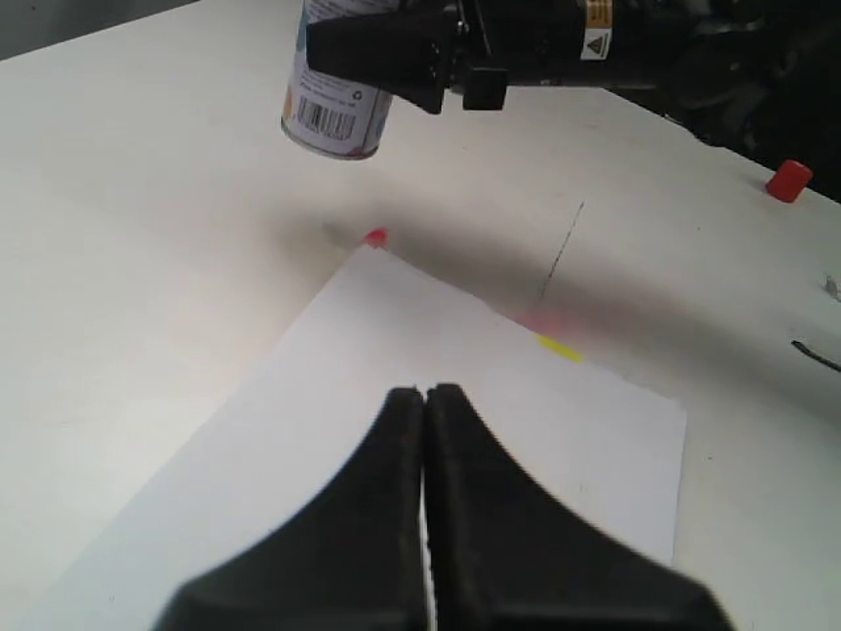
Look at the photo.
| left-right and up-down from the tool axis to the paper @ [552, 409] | Right by 77 millimeters, down by 129 millimeters. |
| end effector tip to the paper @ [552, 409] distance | 275 millimeters. |
